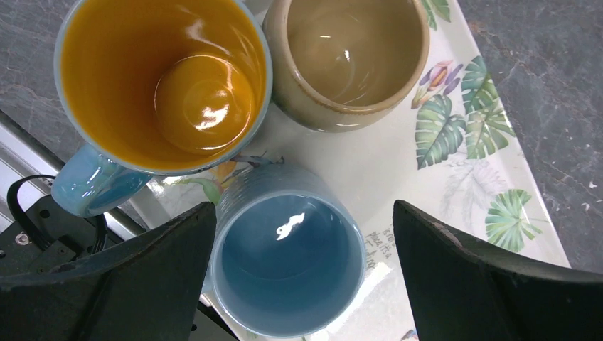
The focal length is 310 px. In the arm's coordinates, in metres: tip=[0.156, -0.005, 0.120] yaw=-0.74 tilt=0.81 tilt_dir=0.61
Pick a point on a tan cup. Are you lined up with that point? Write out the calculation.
Tan cup: at (348, 57)
Spot straight below the gripper: (274, 181)
Gap right in the picture ≈ 0.060 m
Gap up in the picture ≈ 0.100 m
Picture right, in the arm's axes = (cos(yaw), sin(yaw)) = (cos(-0.74), sin(-0.74)) = (0.738, -0.674)
Picture up, in the arm's axes = (-sin(yaw), cos(yaw)) = (0.674, 0.738)
Move = gap right × picture right + gap up × picture up = 0.060 × (0.738, -0.674) + 0.100 × (0.674, 0.738) = (0.112, 0.033) m
Target = tip + move = (0.156, -0.005) + (0.112, 0.033) = (0.268, 0.028) m
Length of the move = √(0.112² + 0.033²) = 0.117 m
Lined up (within 0.02 m)? 0.117 ≥ 0.02, so no
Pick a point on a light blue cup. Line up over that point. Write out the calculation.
Light blue cup: at (288, 263)
Spot straight below the gripper: (274, 181)
Gap right in the picture ≈ 0.006 m
Gap up in the picture ≈ -0.060 m
Picture right, in the arm's axes = (cos(yaw), sin(yaw)) = (cos(-0.74), sin(-0.74)) = (0.738, -0.674)
Picture up, in the arm's axes = (-sin(yaw), cos(yaw)) = (0.674, 0.738)
Move = gap right × picture right + gap up × picture up = 0.006 × (0.738, -0.674) + (-0.060) × (0.674, 0.738) = (-0.036, -0.048) m
Target = tip + move = (0.156, -0.005) + (-0.036, -0.048) = (0.120, -0.053) m
Length of the move = √((-0.036)² + (-0.048)²) = 0.060 m
Already lined up (within 0.02 m)? 0.060 ≥ 0.02, so no
